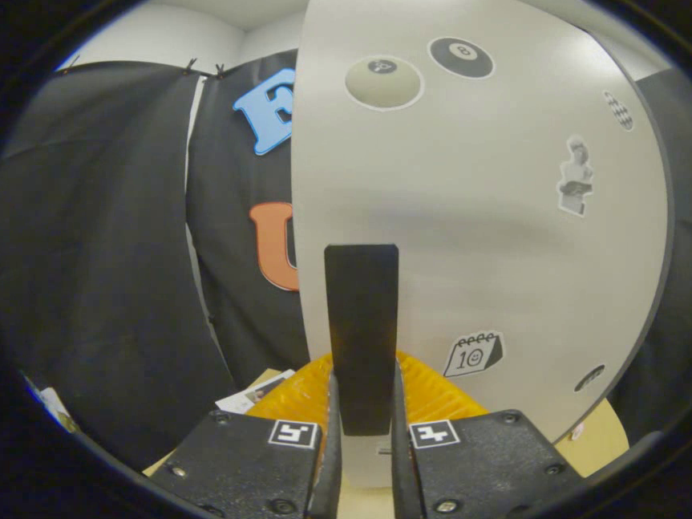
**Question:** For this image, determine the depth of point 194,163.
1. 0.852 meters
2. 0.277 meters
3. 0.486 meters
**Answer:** 1. 0.852 meters

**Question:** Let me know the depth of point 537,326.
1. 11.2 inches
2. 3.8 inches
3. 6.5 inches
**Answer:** 3. 6.5 inches

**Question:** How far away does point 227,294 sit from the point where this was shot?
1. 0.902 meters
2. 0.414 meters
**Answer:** 1. 0.902 meters

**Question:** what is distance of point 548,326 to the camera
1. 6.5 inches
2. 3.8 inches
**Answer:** 1. 6.5 inches

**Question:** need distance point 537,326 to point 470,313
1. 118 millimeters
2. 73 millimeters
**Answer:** 2. 73 millimeters

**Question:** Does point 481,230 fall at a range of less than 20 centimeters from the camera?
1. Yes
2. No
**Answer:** 1. Yes

